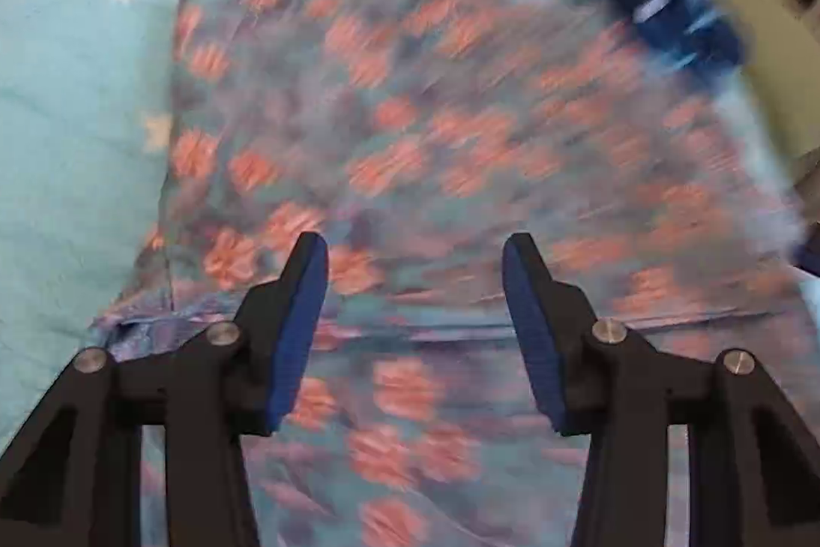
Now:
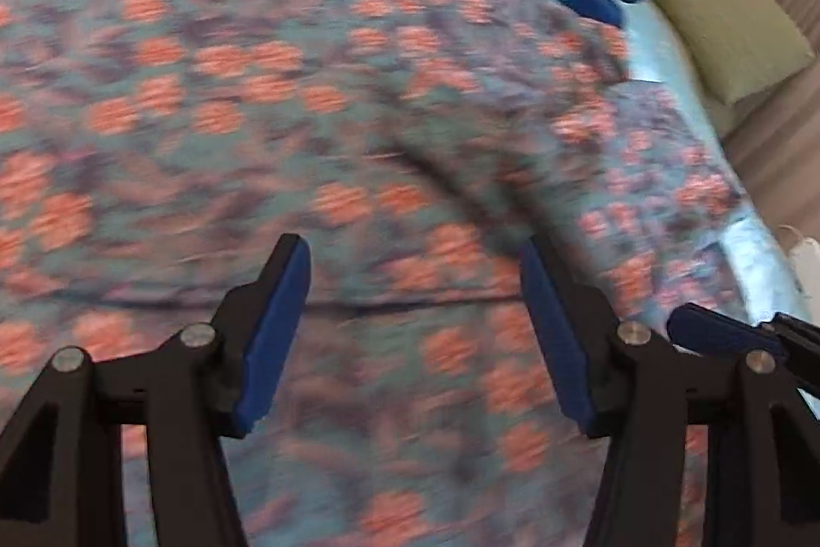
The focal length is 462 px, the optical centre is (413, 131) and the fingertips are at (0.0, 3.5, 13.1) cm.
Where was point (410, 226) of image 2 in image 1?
[617, 274]
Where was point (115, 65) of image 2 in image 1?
[357, 126]
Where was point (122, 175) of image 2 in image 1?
[394, 232]
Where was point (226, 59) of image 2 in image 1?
[452, 127]
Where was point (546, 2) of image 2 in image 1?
[667, 77]
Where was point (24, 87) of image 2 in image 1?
[271, 142]
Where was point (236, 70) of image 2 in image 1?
[462, 137]
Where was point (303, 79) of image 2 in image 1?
[516, 149]
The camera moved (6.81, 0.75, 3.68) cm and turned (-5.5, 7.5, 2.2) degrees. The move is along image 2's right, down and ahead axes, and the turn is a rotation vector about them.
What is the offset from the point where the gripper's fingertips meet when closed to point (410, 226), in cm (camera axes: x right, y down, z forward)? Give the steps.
Match in image 1: (617, 274)
Lens distortion: too large to triangulate
Depth by eye ≈ 16.5 cm
Right of the camera = (x - centre x) × depth / focal length = (410 - 413) × 16.5 / 462 = -0.1 cm
Down from the camera = (y - centre y) × depth / focal length = (226 - 131) × 16.5 / 462 = 3.4 cm
Offset = (right, down, depth) - fingertips = (-0.1, 3.4, 16.5) - (0.0, 3.5, 13.1) = (-0.1, -0.1, 3.4) cm
Between the fingers? no
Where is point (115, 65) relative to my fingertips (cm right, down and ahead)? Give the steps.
Match in image 1: (357, 126)
Lens distortion: too large to triangulate
Depth by eye ≈ 15.4 cm
Right of the camera ≈ -11.8 cm
Down from the camera ≈ -2.6 cm
Offset = (right, down, depth) - fingertips = (-11.8, -2.6, 15.4) - (0.0, 3.5, 13.1) = (-11.8, -6.1, 2.3) cm
Between the fingers? no
